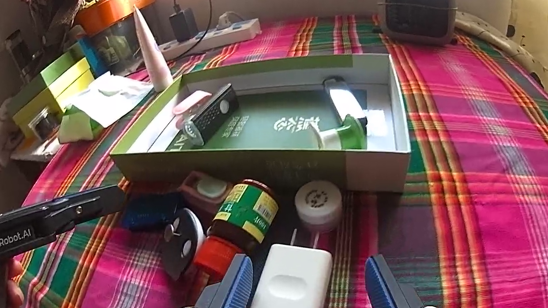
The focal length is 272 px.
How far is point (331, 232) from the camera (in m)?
0.161
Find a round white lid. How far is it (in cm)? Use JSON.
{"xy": [318, 202], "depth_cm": 15.4}
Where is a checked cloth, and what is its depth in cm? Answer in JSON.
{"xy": [506, 205], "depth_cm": 15.0}
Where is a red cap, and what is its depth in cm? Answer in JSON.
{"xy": [215, 255], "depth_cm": 13.1}
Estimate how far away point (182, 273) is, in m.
0.139
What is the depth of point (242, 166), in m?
0.174
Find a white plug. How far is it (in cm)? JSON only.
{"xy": [289, 293], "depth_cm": 12.0}
